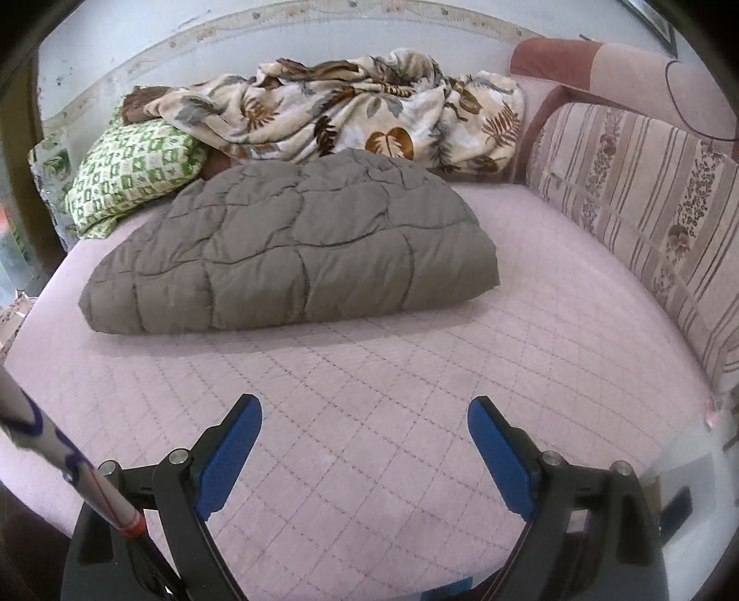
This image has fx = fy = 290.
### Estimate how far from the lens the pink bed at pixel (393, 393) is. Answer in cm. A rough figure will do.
Approximately 24 cm

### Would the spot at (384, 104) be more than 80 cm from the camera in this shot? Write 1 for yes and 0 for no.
0

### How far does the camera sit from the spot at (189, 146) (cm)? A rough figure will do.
Approximately 46 cm

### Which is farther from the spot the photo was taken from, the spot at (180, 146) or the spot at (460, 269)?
The spot at (180, 146)

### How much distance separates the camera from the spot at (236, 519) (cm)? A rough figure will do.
Approximately 16 cm

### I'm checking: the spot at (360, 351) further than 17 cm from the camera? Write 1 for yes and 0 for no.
1

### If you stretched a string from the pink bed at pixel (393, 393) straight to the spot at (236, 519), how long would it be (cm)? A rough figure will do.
Approximately 17 cm

